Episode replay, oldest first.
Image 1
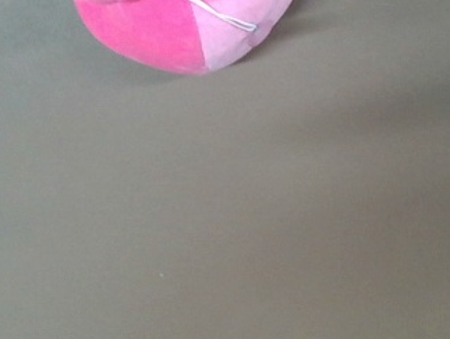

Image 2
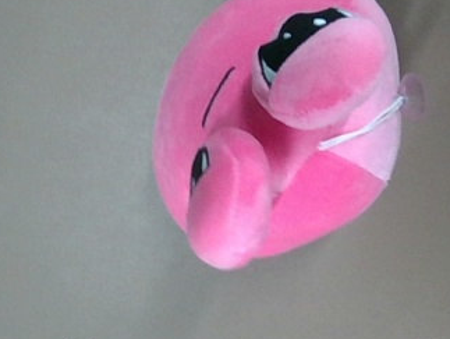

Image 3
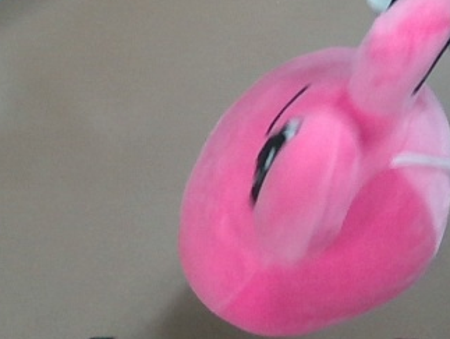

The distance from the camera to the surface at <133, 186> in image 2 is 43.1 centimetres.
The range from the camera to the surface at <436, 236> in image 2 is 41.5 centimetres.
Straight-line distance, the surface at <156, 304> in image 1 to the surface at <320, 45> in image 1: 34.9 centimetres.
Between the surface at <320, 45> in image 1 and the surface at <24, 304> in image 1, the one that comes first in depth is the surface at <320, 45> in image 1.
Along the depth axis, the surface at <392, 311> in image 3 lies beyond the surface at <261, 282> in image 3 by 32.6 centimetres.
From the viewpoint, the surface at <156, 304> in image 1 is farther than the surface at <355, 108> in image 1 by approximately 9.5 centimetres.
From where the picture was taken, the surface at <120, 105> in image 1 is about 57.6 centimetres away.
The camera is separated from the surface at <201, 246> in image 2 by 22.2 centimetres.
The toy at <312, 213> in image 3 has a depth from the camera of 19.6 centimetres.
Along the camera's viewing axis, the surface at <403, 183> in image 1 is 56.5 centimetres out.
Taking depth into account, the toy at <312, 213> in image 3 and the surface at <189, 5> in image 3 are 56.9 centimetres apart.
